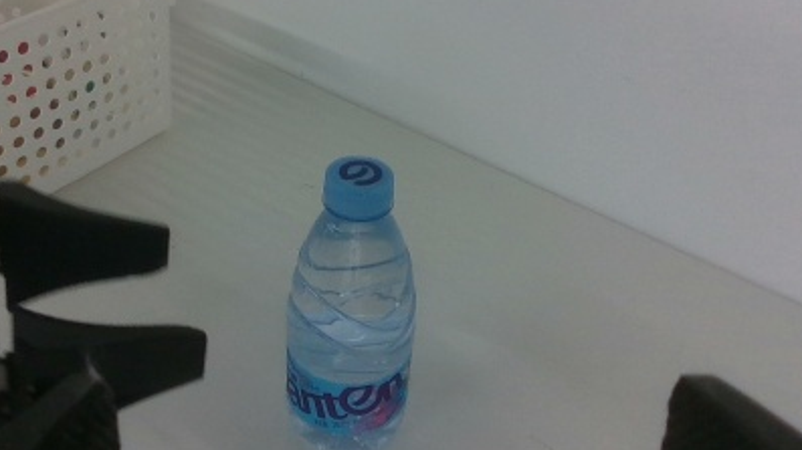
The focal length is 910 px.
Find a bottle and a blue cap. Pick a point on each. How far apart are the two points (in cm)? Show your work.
Bottle: at (350, 313), depth ~ 41.7 cm
Blue cap: at (358, 174), depth ~ 39.5 cm
Offset across the image ~ 6.3 cm
Depth offset = 41.7 - 39.5 = 2.2 cm
Straight-line distance = sqrt(offset across the image**2 + depth offset**2) = sqrt(6.3**2 + 2.2**2) = 6.7 cm
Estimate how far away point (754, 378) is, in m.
0.54
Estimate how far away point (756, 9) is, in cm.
52.3
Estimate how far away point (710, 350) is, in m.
0.56
